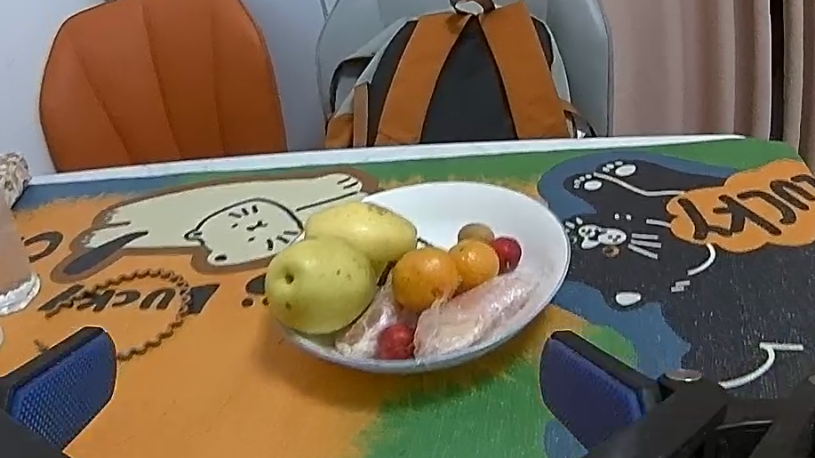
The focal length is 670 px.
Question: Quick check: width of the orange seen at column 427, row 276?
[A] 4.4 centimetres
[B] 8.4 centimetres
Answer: A

